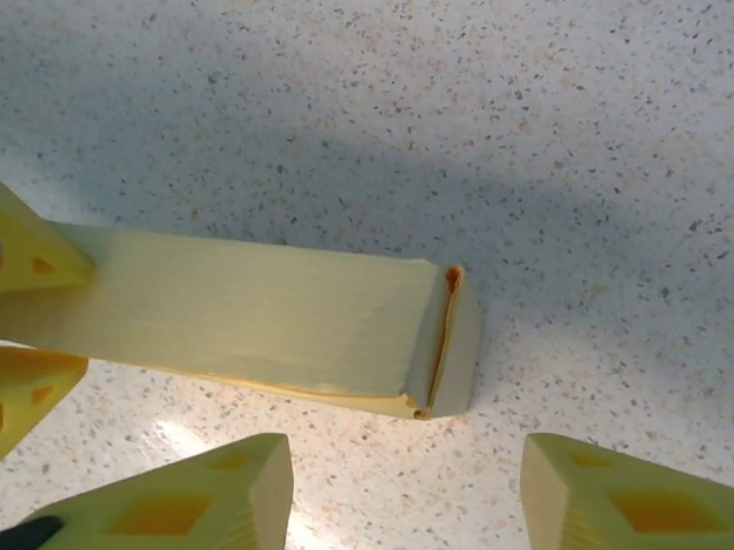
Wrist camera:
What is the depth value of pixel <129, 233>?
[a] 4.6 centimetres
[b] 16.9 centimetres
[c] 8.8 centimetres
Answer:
[b]
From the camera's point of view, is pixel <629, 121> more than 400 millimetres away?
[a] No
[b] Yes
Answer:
[a]
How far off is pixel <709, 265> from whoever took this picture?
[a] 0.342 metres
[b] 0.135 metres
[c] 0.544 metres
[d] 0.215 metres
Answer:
[d]
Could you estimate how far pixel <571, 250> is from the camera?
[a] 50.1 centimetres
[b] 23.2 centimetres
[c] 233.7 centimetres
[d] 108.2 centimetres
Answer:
[b]
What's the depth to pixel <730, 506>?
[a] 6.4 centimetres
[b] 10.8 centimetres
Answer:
[a]
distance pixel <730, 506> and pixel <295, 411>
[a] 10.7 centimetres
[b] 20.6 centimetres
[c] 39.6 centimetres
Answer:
[b]
